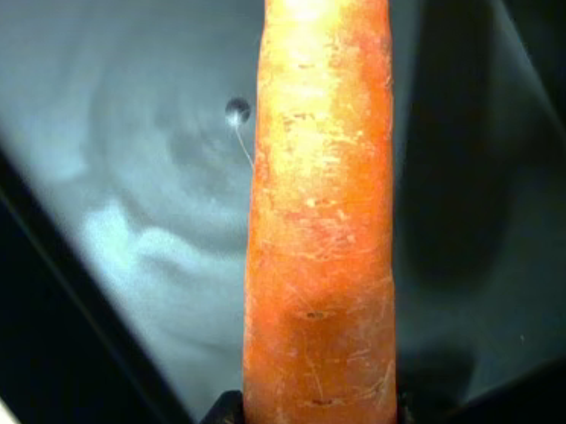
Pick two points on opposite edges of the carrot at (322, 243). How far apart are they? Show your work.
Physical size ≈ 2.3 cm
Edges: (248, 243), (390, 243)
Size in the image = 390 − 248 = 142 px
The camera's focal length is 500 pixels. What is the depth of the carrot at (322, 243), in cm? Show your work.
Depth = focal length × physical size / size in the image = 500 × 2.3 / 142 = 8.1 cm
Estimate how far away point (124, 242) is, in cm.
16.4
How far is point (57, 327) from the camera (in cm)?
16.1
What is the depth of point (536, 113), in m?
0.147
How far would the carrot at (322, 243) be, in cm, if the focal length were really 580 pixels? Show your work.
Depth = focal length × physical size / size in the image = 580 × 2.3 / 142 = 9.4 cm
